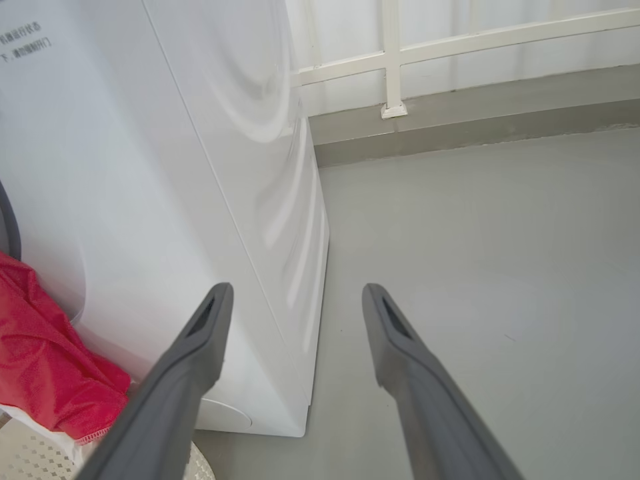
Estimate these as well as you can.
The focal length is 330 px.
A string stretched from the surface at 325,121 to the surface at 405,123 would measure 25 centimeters.
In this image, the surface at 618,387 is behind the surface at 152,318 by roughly 16 centimeters.
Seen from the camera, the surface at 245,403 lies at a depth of 34 centimeters.
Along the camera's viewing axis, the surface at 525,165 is 78 centimeters out.
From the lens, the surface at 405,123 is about 93 centimeters away.
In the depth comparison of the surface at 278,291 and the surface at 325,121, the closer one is the surface at 278,291.
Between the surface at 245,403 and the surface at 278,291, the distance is 13 centimeters.
